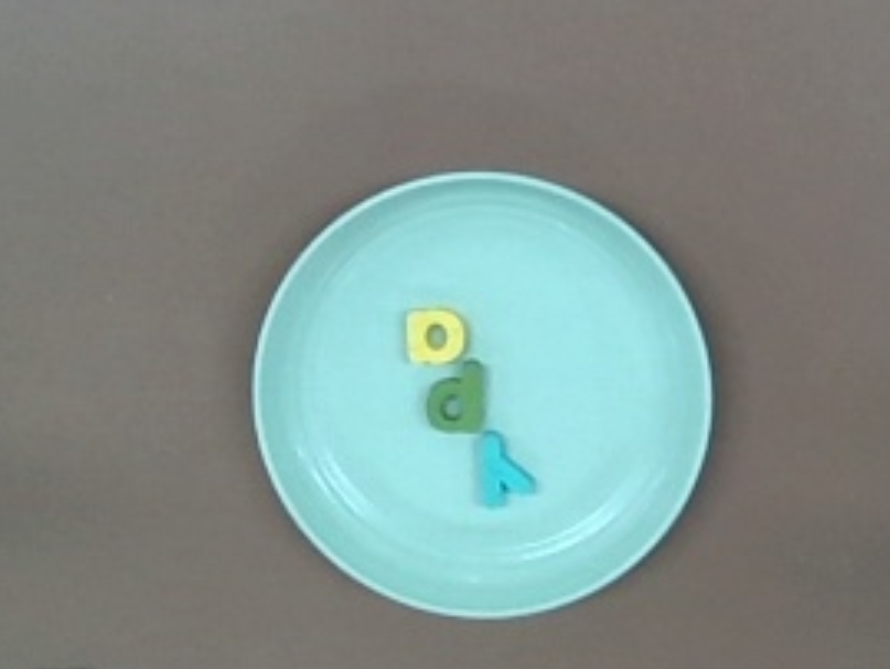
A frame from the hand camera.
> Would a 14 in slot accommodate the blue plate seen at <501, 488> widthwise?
yes
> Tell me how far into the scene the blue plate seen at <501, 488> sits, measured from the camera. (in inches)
Looks like 22.8 in.
